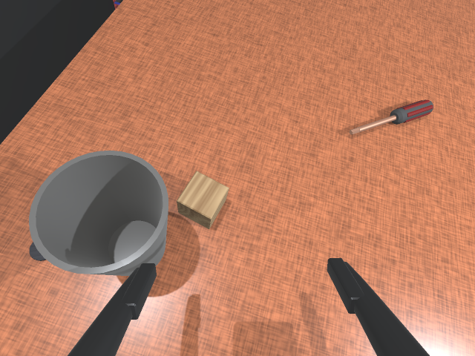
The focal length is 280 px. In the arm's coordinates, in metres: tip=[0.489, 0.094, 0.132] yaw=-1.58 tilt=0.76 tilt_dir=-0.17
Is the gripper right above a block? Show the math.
Block: at (202, 199)
Spot straight below the gripper: (220, 288)
Offset right in the picture ≈ -0.018 m
Offset up in the picture ≈ 0.064 m
Picture right, in the arm's axes = (cos(yaw), sin(yaw)) = (cos(-1.58), sin(-1.58)) = (-0.009, -1.000)
Picture up, in the arm's axes = (-sin(yaw), cos(yaw)) = (1.000, -0.009)
Move = offset right * picture right + offset up * picture up = -0.018 * (-0.009, -1.000) + 0.064 * (1.000, -0.009) = (0.064, 0.017) m
New position = tip + move = (0.489, 0.094) + (0.064, 0.017) = (0.553, 0.111) m
Distance to move = sqrt(0.064^2 + 0.017^2) = 0.066 m
Lined up (within 0.02 m)? 0.066 >= 0.02, so no
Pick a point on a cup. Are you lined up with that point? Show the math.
Cup: at (101, 214)
Spot straight below the gripper: (220, 288)
Offset right in the picture ≈ -0.089 m
Offset up in the picture ≈ 0.048 m
Picture right, in the arm's axes = (cos(yaw), sin(yaw)) = (cos(-1.58), sin(-1.58)) = (-0.009, -1.000)
Picture up, in the arm's axes = (-sin(yaw), cos(yaw)) = (1.000, -0.009)
Move = offset right * picture right + offset up * picture up = -0.089 * (-0.009, -1.000) + 0.048 * (1.000, -0.009) = (0.049, 0.089) m
New position = tip + move = (0.489, 0.094) + (0.049, 0.089) = (0.538, 0.183) m
Distance to move = sqrt(0.049^2 + 0.089^2) = 0.102 m
Lined up (within 0.02 m)? 0.102 >= 0.02, so no
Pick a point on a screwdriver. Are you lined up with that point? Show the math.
Screwdriver: at (401, 115)
Spot straight below the gripper: (220, 288)
Offset right in the picture ≈ 0.201 m
Offset up in the picture ≈ 0.179 m
Picture right, in the arm's axes = (cos(yaw), sin(yaw)) = (cos(-1.58), sin(-1.58)) = (-0.009, -1.000)
Picture up, in the arm's axes = (-sin(yaw), cos(yaw)) = (1.000, -0.009)
Move = offset right * picture right + offset up * picture up = 0.201 * (-0.009, -1.000) + 0.179 * (1.000, -0.009) = (0.177, -0.203) m
New position = tip + move = (0.489, 0.094) + (0.177, -0.203) = (0.666, -0.109) m
Distance to move = sqrt(0.177^2 + (-0.203)^2) = 0.269 m
Lined up (within 0.02 m)? 0.269 >= 0.02, so no
